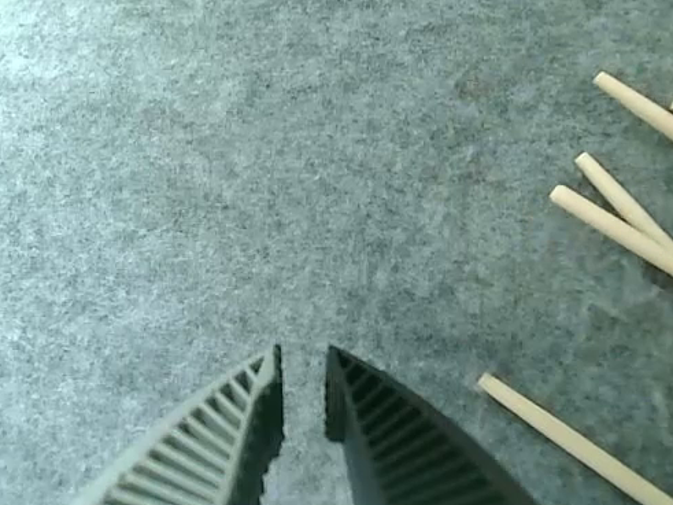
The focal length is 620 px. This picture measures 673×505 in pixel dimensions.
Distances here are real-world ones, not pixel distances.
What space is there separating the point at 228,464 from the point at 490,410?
0.099 metres

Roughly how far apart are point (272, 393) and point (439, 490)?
0.042 m

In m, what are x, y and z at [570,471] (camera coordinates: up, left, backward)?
(-0.059, -0.063, -0.167)

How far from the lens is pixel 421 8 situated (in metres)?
0.210

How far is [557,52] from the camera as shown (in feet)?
0.656

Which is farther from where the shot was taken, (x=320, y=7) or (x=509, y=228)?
(x=320, y=7)

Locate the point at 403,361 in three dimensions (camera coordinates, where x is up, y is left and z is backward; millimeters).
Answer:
(-32, -20, -181)

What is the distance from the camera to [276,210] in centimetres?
19.8

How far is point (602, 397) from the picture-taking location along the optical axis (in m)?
0.171

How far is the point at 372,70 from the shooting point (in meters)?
0.206

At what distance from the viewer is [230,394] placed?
0.117 metres

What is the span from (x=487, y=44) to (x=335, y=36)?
0.051 meters

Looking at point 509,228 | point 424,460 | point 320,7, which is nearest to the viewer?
point 424,460

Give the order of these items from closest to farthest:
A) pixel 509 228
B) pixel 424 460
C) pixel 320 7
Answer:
pixel 424 460, pixel 509 228, pixel 320 7

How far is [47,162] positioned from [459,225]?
5.54 inches

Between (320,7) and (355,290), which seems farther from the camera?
(320,7)

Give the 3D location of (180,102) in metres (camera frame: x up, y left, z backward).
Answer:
(0.051, 0.053, -0.213)

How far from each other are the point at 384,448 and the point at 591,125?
0.449 feet

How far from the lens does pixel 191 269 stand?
0.196 metres

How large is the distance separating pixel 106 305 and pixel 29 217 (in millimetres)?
43

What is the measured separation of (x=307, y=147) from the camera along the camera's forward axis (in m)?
0.202

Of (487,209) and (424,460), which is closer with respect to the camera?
(424,460)

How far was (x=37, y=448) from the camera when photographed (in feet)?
0.614
